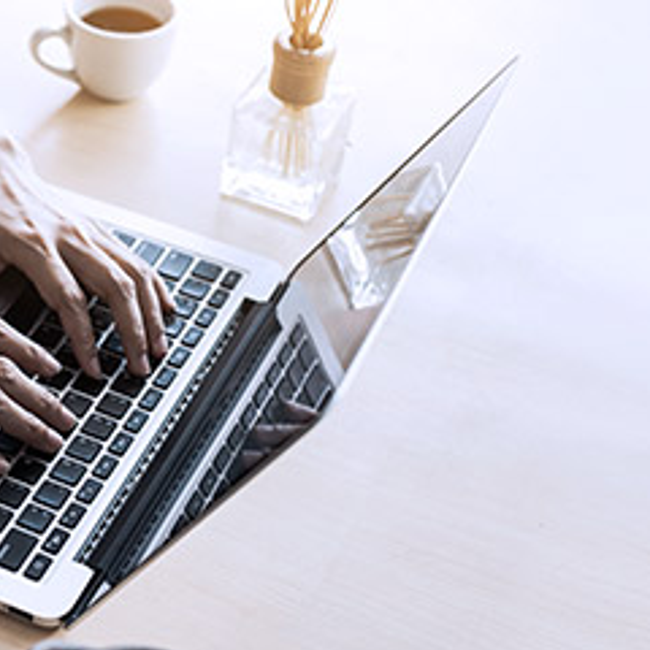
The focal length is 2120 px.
The vector from the laptop hinge seen at x=180, y=450 to the laptop screen seen at x=375, y=258 has a length of 13.4 cm.
The segment joining the laptop keyboard seen at x=88, y=450 and the glass diffuser bottle seen at x=291, y=125 has a length of 24.5 cm.
In the real scene, the laptop seen at x=123, y=418 and the surface at x=418, y=342 are separated by 16.9 cm, point to point.
The z-distance from the camera to the glass diffuser bottle seen at x=291, y=125 is 117.0 cm.
